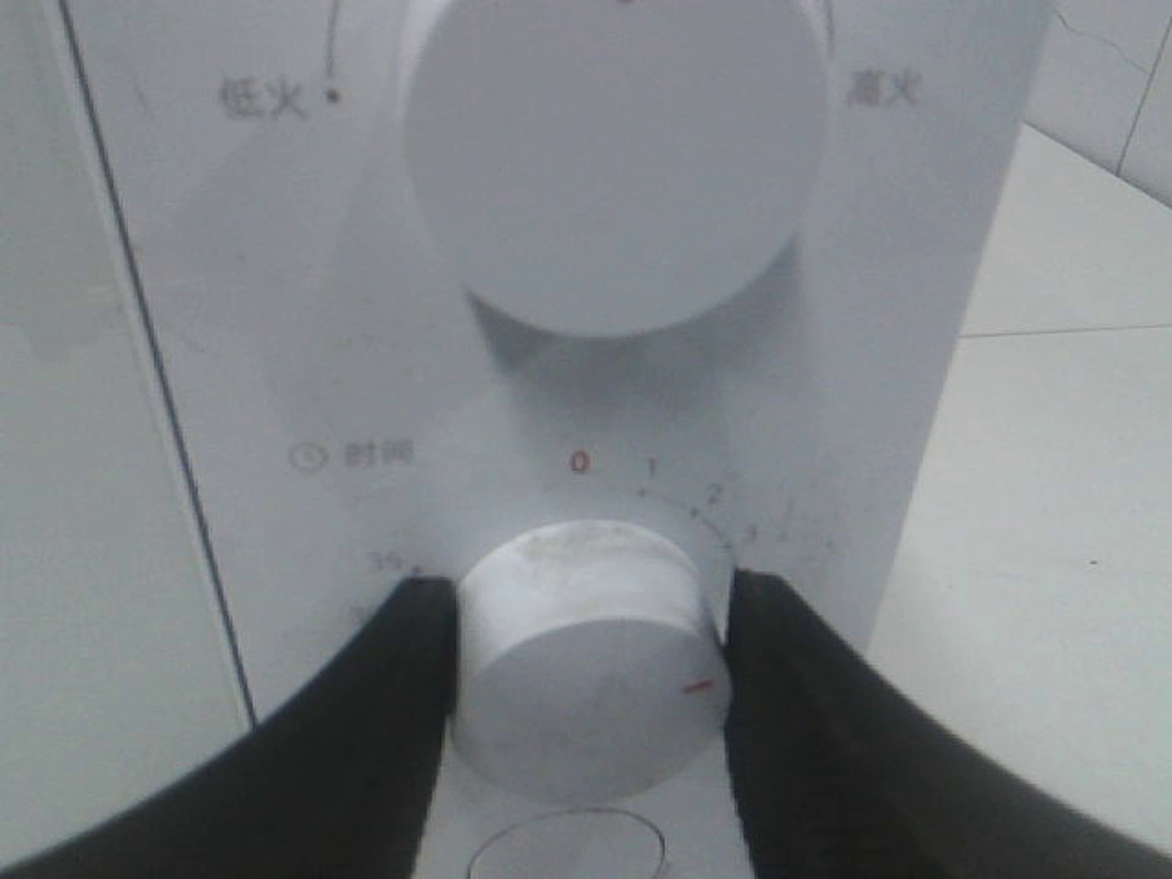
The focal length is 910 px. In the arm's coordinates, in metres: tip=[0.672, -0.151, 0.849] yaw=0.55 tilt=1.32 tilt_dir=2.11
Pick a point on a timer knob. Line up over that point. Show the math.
Timer knob: at (583, 632)
Where the gripper would land: (588, 641)
Gap right in the picture ~ -0.001 m
Gap up in the picture ~ -0.007 m
Picture right, in the arm's axes = (cos(yaw), sin(yaw)) = (cos(0.55), sin(0.55)) = (0.853, 0.523)
Picture up, in the arm's axes = (-sin(yaw), cos(yaw)) = (-0.523, 0.853)
Move = gap right * picture right + gap up * picture up = -0.001 * (0.853, 0.523) + (-0.007) * (-0.523, 0.853) = (0.003, -0.006) m
Goal = tip + move = (0.672, -0.151) + (0.003, -0.006) = (0.675, -0.157) m
Distance to move = sqrt(0.003**2 + (-0.006)**2) = 0.007 m
Lined up before moving (within 0.02 m)? 0.007 < 0.02, so yes
